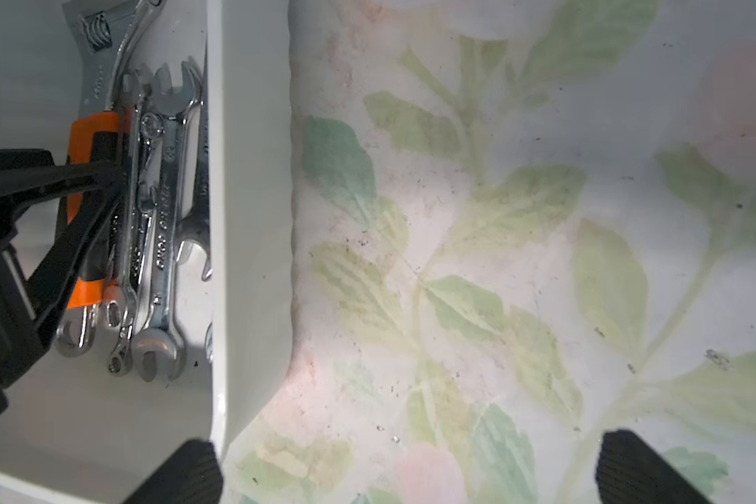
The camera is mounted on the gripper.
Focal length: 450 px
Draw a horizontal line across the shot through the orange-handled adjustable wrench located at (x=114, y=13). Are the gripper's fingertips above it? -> No.
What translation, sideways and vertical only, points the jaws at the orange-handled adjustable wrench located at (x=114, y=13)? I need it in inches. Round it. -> You'd go 6 inches to the left and 2 inches up.
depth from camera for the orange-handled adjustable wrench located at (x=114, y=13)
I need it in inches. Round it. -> The orange-handled adjustable wrench located at (x=114, y=13) sits about 9 inches away.
